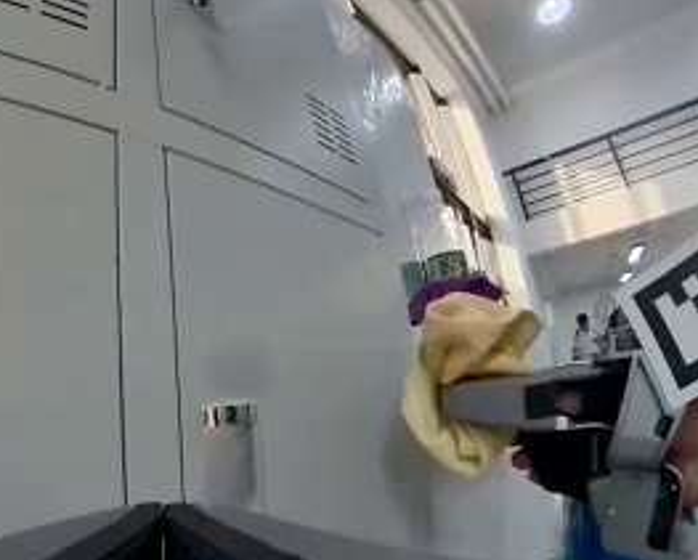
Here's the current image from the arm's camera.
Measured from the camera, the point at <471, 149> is 679.5cm away.
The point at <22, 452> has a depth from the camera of 10.1cm.
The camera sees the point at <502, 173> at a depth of 733.4cm.
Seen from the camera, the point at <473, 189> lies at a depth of 650.7cm.
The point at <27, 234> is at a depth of 12.4cm.
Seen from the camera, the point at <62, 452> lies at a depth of 11.5cm.
